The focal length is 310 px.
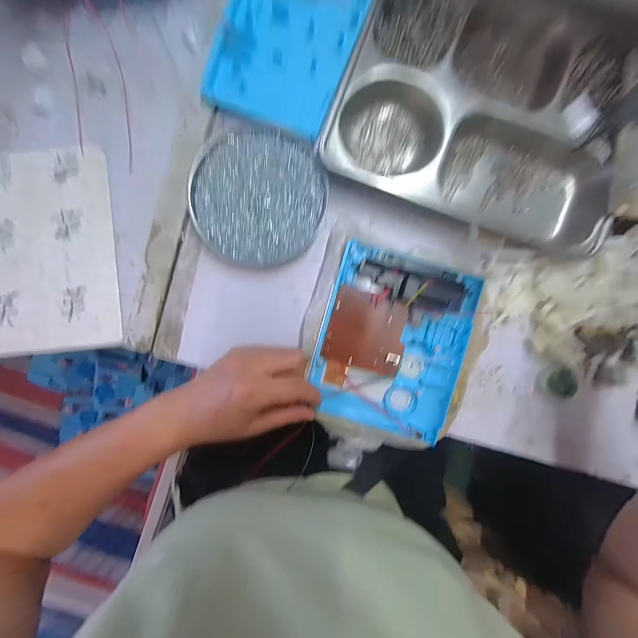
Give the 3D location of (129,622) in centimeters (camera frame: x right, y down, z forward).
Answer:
(-10.4, 16.7, 17.2)

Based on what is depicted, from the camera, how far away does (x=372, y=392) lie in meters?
0.307

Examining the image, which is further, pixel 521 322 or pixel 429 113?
pixel 521 322

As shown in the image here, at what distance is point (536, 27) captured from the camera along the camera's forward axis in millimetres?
322

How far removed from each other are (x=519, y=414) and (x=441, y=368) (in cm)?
12.0

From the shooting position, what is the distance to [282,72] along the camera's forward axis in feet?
1.036

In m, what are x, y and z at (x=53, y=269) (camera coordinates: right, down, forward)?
(-0.280, -0.052, 0.330)

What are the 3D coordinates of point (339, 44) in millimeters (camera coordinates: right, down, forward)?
(20, -268, 306)

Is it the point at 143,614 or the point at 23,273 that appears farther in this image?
the point at 23,273

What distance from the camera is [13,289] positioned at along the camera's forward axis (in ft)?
1.093

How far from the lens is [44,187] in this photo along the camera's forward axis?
1.081 feet

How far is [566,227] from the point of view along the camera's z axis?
12.67 inches

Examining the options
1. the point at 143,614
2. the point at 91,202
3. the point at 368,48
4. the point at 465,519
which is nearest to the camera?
the point at 143,614

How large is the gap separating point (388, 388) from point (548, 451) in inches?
7.78

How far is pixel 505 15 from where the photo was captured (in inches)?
12.48

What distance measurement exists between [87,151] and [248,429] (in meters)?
0.332

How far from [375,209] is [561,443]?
1.059 feet

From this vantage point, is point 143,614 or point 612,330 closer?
point 143,614

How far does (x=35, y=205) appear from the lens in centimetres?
33.1

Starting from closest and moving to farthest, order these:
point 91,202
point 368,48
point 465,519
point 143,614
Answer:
point 143,614 < point 368,48 < point 91,202 < point 465,519

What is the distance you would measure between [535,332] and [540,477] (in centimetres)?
68.5

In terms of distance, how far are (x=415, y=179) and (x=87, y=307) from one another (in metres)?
0.367

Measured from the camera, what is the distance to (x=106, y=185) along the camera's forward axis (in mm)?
328
